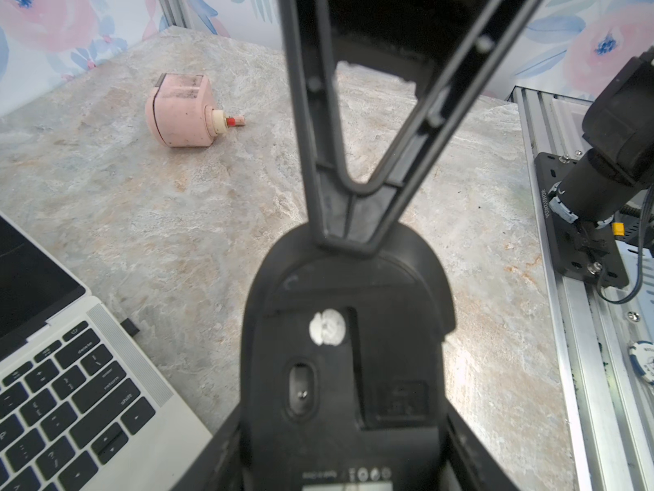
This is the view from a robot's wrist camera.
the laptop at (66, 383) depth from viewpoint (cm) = 21.1
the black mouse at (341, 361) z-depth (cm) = 7.2
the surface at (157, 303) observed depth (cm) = 25.5
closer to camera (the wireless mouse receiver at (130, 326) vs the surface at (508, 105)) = wireless mouse receiver at (130, 326)
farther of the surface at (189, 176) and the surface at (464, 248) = surface at (189, 176)
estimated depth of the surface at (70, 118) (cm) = 41.3
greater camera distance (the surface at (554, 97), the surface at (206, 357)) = surface at (554, 97)
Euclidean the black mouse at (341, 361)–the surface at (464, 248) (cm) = 27.0
